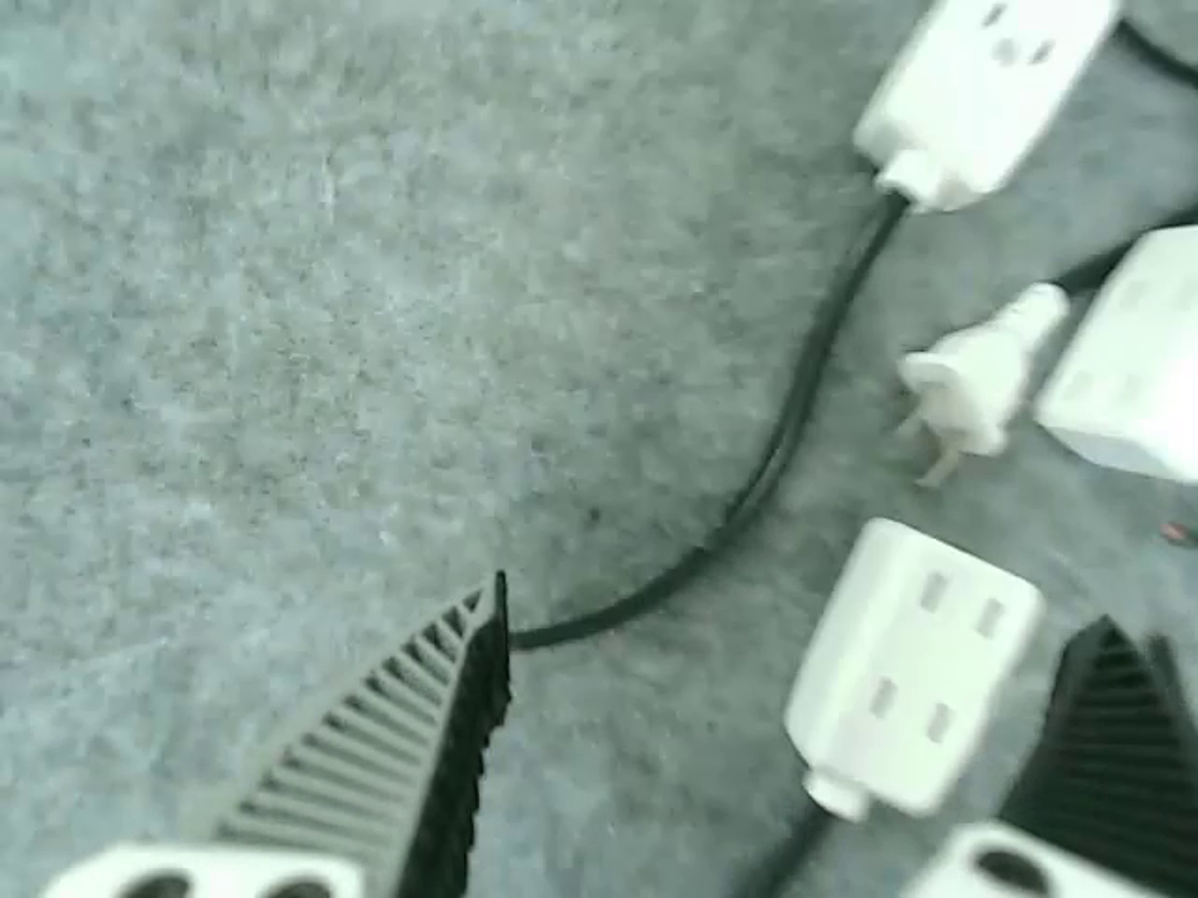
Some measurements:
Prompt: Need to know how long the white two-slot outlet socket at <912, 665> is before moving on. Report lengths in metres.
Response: About 0.056 m.

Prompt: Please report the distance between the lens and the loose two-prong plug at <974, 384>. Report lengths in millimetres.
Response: About 167 mm.

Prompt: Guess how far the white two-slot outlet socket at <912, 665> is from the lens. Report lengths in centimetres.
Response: About 15.6 cm.

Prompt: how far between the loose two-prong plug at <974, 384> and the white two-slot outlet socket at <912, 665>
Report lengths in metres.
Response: About 0.056 m.

